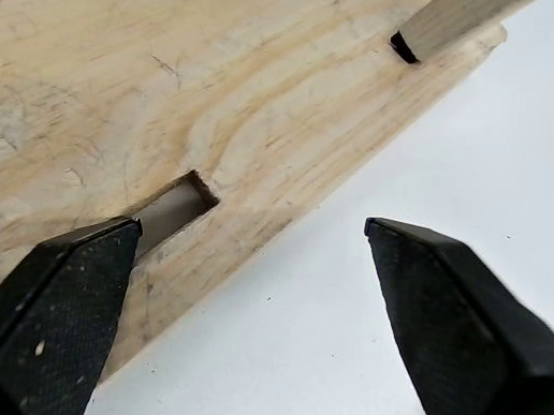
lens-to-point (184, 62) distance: 4.7 inches
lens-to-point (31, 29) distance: 4.1 inches
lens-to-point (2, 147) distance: 3.7 inches
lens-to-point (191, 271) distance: 3.9 inches
